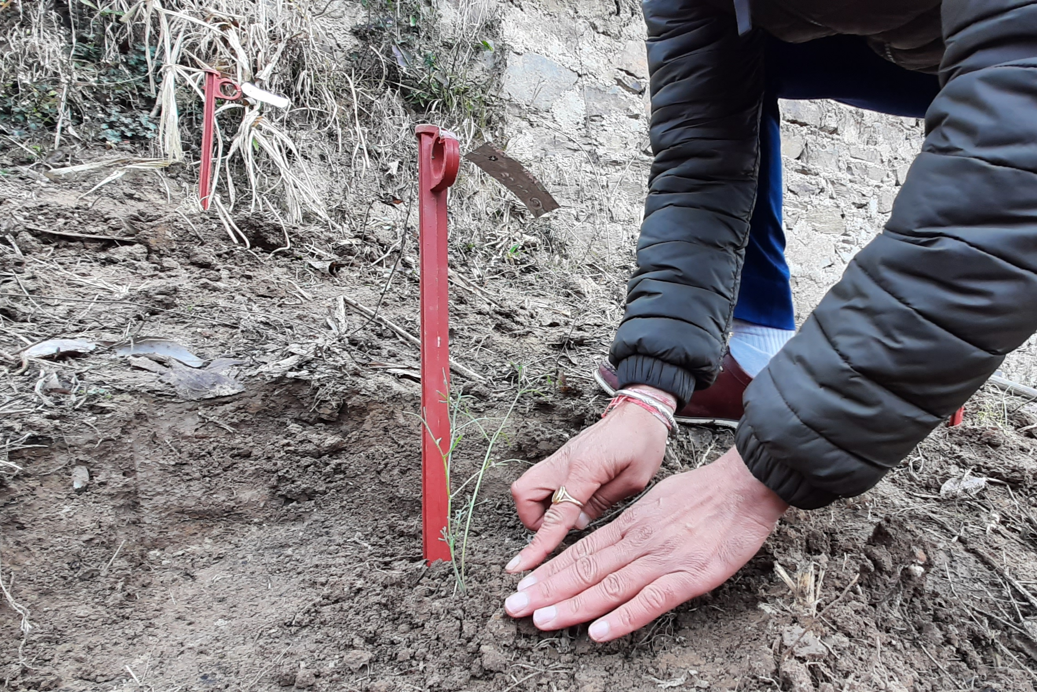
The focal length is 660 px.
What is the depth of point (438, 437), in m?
0.444
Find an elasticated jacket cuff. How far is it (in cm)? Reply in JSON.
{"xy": [778, 473], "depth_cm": 37.8}
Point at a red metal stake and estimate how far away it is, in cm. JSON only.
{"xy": [434, 330], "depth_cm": 44.0}
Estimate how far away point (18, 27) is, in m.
0.810
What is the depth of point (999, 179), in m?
0.317
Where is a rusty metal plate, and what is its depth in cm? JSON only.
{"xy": [513, 178], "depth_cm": 46.2}
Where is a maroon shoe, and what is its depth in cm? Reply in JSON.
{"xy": [702, 400], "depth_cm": 63.0}
